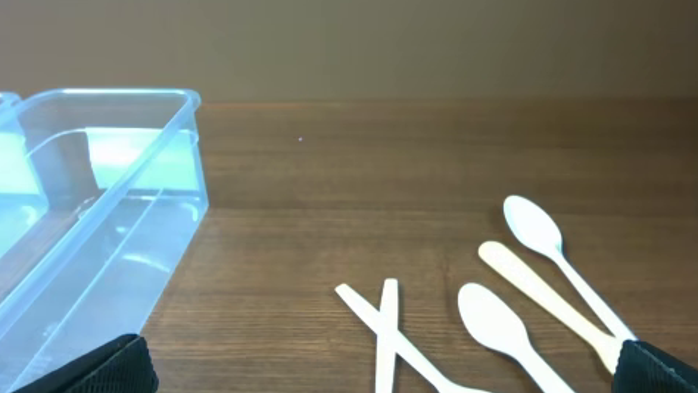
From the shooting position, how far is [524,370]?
0.266 meters

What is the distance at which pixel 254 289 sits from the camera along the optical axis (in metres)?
0.331

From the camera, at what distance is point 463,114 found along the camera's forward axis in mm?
551

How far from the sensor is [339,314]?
1.010 feet

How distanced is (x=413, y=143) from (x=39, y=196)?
33.7 cm

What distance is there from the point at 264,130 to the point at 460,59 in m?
0.243

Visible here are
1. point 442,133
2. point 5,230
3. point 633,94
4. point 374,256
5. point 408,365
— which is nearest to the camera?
point 408,365

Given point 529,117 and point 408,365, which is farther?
point 529,117

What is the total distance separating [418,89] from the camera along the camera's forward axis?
58.2 cm

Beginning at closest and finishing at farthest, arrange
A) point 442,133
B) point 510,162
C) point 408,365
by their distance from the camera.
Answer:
point 408,365 < point 510,162 < point 442,133

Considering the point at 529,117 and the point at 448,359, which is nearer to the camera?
the point at 448,359

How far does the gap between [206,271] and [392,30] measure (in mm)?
346

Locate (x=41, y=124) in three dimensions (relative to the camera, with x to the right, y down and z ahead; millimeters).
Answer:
(-234, -56, 379)

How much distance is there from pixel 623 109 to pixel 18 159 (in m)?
0.614

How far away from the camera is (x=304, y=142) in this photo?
0.506 m

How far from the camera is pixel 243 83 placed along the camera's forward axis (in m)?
0.589

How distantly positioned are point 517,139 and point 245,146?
0.940 feet

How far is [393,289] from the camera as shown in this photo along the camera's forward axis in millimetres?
322

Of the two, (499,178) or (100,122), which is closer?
(100,122)

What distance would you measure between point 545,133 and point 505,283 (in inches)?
9.75

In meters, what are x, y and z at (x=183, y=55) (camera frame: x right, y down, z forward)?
(-0.193, -0.166, 0.571)

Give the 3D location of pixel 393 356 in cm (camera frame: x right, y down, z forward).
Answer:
(2.7, 9.3, 27.8)

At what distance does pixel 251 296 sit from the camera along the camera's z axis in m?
0.324
